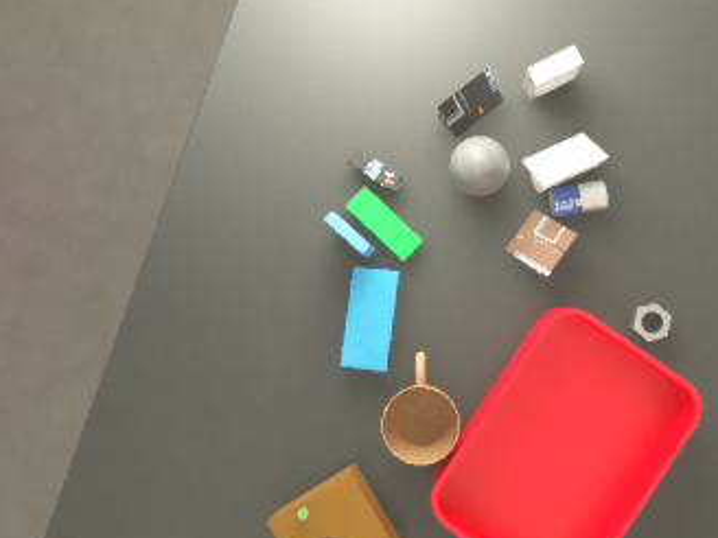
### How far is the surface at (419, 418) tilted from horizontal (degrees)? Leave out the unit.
0

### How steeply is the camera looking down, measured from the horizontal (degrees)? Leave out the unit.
84

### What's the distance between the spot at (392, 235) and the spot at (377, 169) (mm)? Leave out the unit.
76

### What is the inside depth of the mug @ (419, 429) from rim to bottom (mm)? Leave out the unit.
71

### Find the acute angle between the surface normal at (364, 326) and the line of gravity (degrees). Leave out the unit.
0

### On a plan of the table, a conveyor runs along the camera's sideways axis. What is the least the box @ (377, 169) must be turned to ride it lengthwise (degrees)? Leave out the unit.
34

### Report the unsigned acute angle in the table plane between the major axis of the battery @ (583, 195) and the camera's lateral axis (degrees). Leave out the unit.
9

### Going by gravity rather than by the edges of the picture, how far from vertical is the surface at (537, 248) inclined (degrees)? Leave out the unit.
48

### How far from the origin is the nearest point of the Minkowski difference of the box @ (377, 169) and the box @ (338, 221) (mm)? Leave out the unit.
57

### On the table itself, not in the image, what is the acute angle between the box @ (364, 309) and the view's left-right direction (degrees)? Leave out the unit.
83

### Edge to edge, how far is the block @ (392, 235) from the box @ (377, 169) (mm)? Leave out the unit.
13

